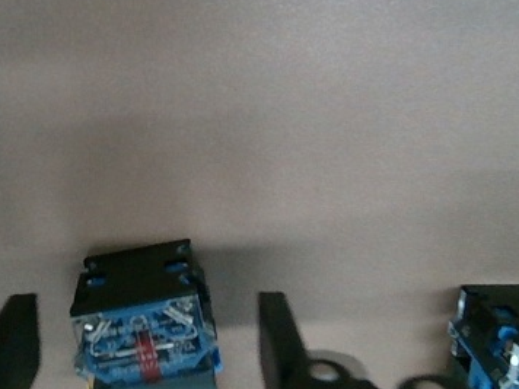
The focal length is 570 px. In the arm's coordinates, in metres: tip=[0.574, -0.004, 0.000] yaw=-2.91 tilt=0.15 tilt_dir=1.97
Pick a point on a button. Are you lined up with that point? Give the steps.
Button: at (145, 343)
Where the gripper would land: (146, 316)
Error right in the image ≈ 0.000 m
Error up in the image ≈ 0.008 m, after correcting for the viewing angle (in raw pixels, the point is below the landing spot)
Image right, in the arm's axes = (cos(yaw), sin(yaw)) = (cos(-2.91), sin(-2.91)) = (-0.973, -0.230)
Image up, in the arm's axes = (-sin(yaw), cos(yaw)) = (0.230, -0.973)
Move = error right × image right + error up × image up = 0.000 × (-0.973, -0.230) + 0.008 × (0.230, -0.973) = (0.002, -0.008) m
Target = tip + move = (0.574, -0.004) + (0.002, -0.008) = (0.576, -0.012) m
Distance to move = √(0.002² + (-0.008)²) = 0.008 m
Lined up (within 0.02 m)? 0.008 < 0.02, so yes
